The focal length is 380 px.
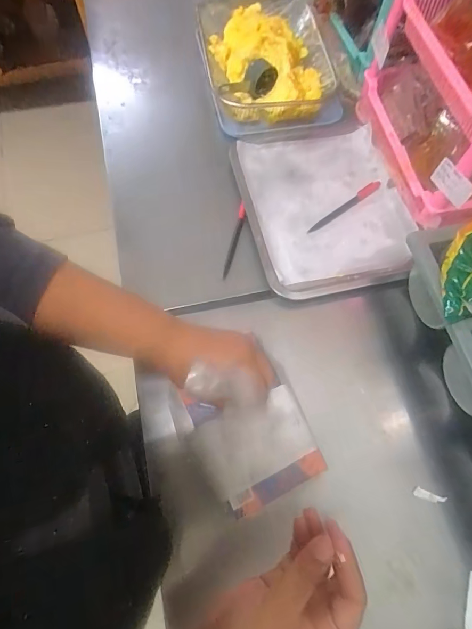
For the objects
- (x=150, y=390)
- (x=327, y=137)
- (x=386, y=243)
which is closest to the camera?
(x=150, y=390)

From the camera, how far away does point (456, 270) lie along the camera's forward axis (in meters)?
0.421

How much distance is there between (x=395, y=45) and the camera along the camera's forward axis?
0.608 m

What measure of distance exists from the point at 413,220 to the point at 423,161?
120 millimetres

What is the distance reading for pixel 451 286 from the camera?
42.5 centimetres

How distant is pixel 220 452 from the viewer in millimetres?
404

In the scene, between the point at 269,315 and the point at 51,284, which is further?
the point at 269,315

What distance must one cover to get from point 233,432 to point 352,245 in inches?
12.95

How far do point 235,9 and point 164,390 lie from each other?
650 mm

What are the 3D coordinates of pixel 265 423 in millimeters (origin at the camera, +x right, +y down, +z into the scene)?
(32, 119, 412)

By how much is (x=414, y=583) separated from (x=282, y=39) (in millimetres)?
773

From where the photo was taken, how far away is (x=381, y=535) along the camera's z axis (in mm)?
447

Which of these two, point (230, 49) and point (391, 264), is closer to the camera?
point (391, 264)

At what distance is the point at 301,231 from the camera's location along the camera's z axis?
57.5cm

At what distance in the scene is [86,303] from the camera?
1.102 ft

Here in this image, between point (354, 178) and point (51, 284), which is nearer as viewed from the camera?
point (51, 284)

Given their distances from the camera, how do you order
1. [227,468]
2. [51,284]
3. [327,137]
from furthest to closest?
1. [327,137]
2. [227,468]
3. [51,284]

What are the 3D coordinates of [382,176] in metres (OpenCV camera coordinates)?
(0.229, -0.215, 0.591)

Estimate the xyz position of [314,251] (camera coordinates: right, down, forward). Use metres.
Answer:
(0.116, -0.093, 0.563)

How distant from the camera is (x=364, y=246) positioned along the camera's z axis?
0.564m

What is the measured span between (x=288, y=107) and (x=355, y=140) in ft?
0.393

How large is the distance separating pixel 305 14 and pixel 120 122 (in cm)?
53.2

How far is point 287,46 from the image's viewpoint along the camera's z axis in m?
0.621
